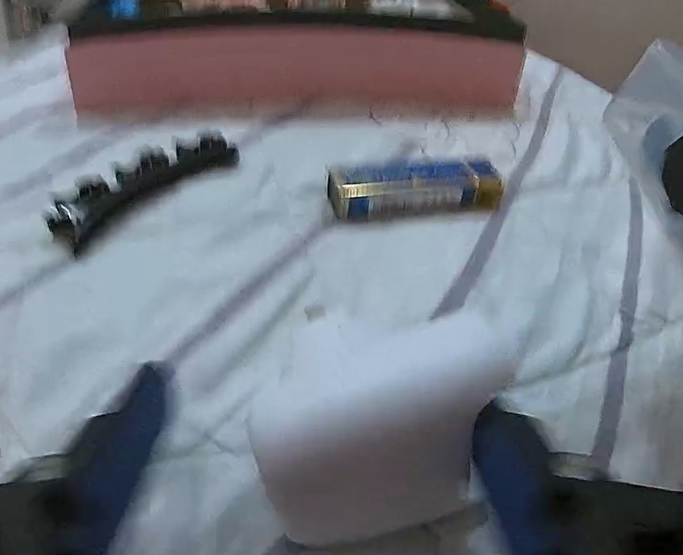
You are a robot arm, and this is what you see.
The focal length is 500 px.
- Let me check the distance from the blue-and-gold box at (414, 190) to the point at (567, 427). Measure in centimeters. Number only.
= 11.5
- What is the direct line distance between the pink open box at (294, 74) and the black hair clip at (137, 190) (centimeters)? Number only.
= 12.1
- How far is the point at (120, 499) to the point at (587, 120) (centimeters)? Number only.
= 34.4
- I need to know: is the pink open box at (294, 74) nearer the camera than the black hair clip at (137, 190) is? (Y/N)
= N
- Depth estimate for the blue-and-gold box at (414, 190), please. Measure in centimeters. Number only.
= 20.6
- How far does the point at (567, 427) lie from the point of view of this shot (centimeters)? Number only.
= 13.8
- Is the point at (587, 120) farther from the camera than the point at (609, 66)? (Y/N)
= N
